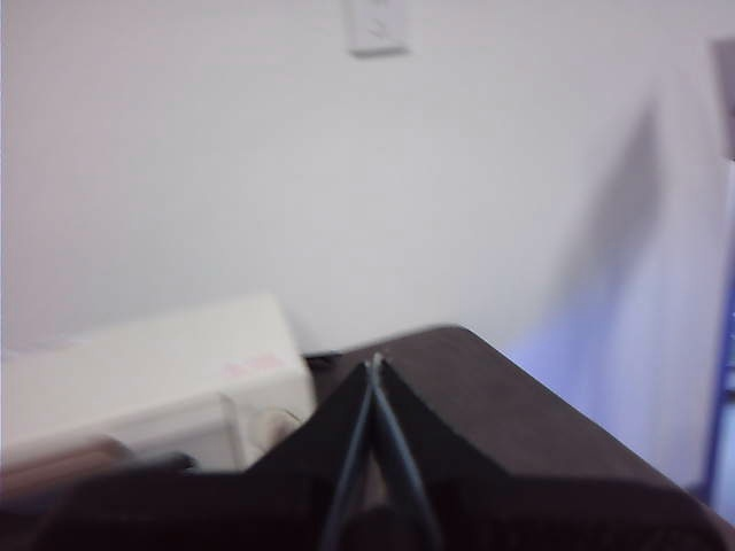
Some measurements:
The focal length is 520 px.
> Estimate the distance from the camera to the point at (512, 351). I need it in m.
1.023 m
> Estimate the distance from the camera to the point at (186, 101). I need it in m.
0.682 m
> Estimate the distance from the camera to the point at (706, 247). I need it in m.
1.113 m
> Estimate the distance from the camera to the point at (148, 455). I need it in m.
0.393 m
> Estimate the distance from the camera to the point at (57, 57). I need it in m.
0.623 m
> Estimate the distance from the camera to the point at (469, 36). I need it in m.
0.788 m
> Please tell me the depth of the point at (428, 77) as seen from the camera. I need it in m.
0.785 m
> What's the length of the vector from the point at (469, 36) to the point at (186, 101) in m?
0.425 m
